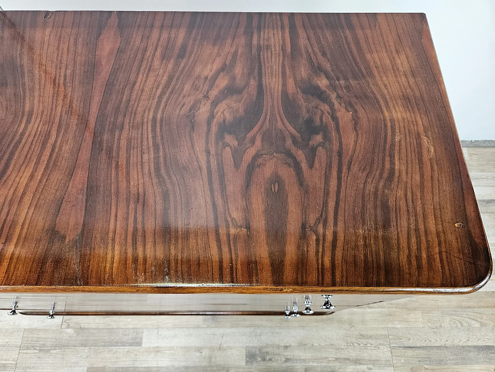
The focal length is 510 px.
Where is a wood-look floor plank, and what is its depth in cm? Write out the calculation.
Location: (248, 321)
Opposite edges: (63, 326), (419, 319)
Span in pixels = √((419 − 63)² + (326 − 319)²) = 356 px
True span ≈ 120.0 cm
Depth = focal length × true span / span in pixels = 510 × 120.0 / 356 = 171.9 cm
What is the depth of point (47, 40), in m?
1.22
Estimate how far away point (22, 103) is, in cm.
115.9
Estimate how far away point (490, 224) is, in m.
1.92
